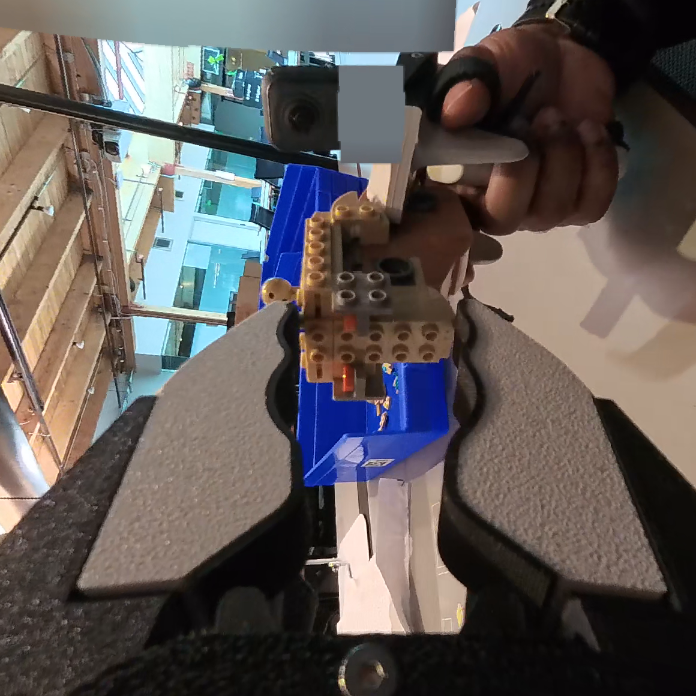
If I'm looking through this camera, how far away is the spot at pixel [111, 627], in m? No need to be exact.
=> The depth is 0.06 meters.
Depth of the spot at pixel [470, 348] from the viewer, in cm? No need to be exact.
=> 10 centimeters.
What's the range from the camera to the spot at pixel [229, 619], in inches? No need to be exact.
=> About 2 inches from the camera.
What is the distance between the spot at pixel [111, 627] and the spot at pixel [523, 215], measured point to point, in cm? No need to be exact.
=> That's roughly 23 centimeters.
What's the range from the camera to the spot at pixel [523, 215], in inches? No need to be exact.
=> The camera is 9 inches from the spot at pixel [523, 215].
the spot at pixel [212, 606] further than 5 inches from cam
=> No.
